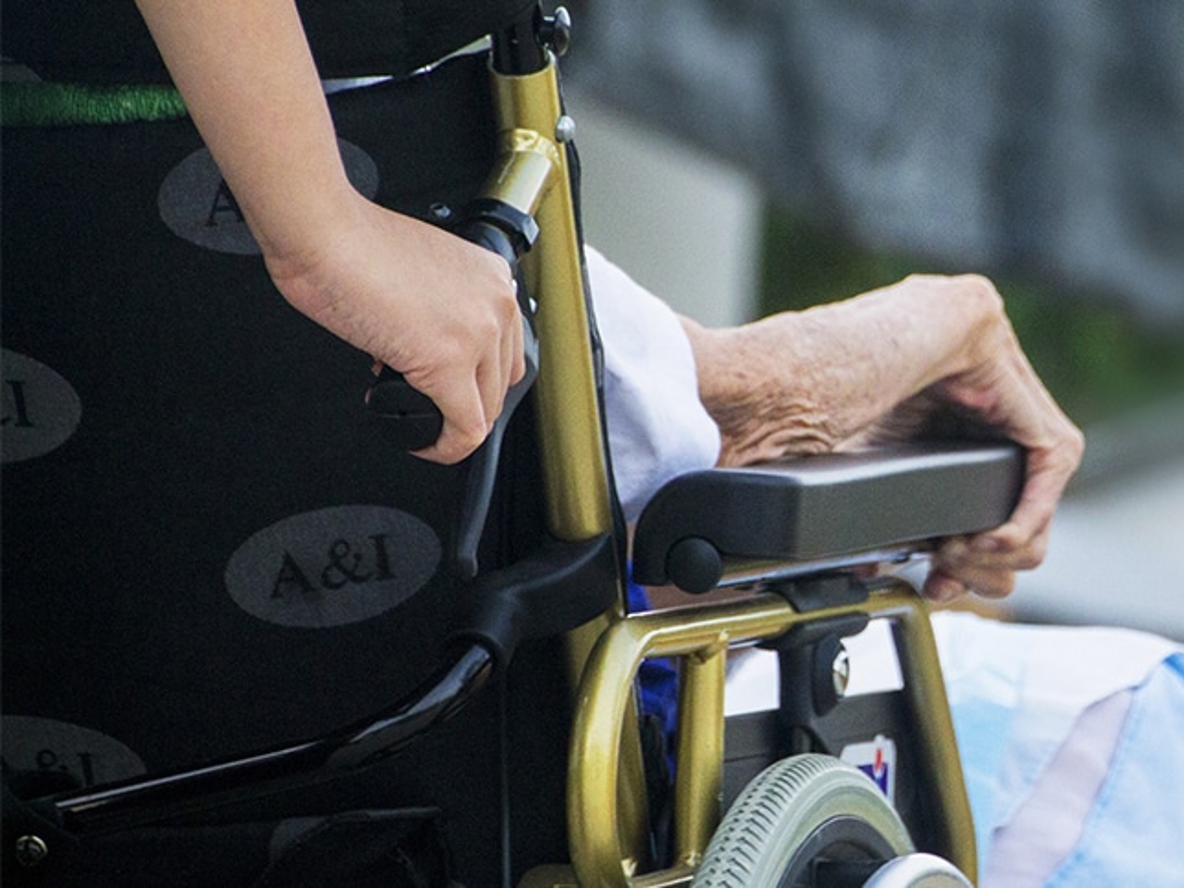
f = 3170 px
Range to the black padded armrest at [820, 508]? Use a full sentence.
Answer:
The z-distance from the camera to the black padded armrest at [820, 508] is 136 cm.
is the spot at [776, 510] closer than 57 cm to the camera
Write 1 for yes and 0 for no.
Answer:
0
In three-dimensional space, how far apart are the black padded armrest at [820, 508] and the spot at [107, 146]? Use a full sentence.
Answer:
The distance of the black padded armrest at [820, 508] from the spot at [107, 146] is about 33 cm.
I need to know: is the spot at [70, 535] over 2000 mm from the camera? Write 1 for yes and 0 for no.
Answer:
0
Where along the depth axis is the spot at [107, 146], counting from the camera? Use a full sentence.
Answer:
The distance from the camera to the spot at [107, 146] is 122 cm.
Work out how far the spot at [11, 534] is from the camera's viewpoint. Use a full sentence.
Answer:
The distance between the lens and the spot at [11, 534] is 126 cm.
